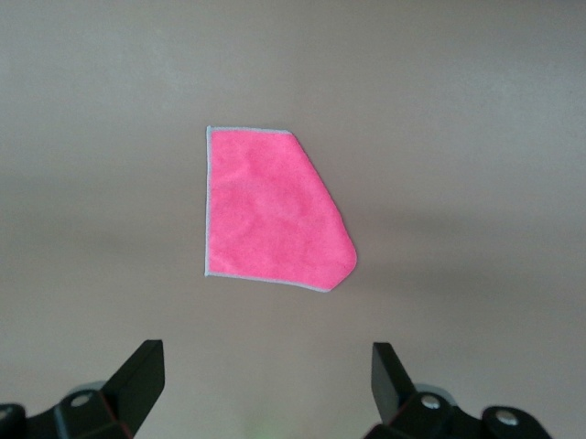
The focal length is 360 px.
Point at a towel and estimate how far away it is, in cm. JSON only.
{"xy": [276, 229], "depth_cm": 54.3}
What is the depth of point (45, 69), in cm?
49.5
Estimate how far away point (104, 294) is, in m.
0.579
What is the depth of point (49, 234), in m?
0.555
